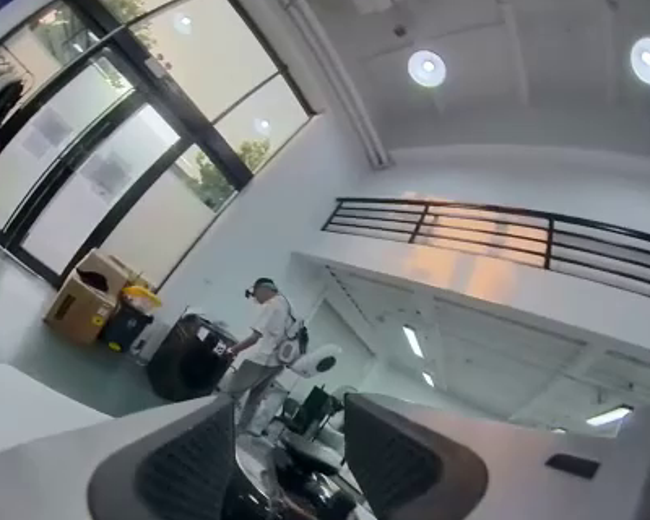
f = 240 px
Say the depth of the surface at (307, 142). A rough figure will do. Use a full sentence.
Along the camera's viewing axis, the surface at (307, 142) is 373 cm out.
Give me the depth of the surface at (436, 119). A rough figure will do. Use a full sentence.
The camera is separated from the surface at (436, 119) by 419 cm.
What's the distance to the surface at (333, 49) from the camera position? A rough figure will do. Use a full sentence.
The estimated depth of the surface at (333, 49) from the camera is 320 cm.
Camera-to-surface at (368, 294) range? A rough figure will do. Use a full sentence.
Along the camera's viewing axis, the surface at (368, 294) is 428 cm out.
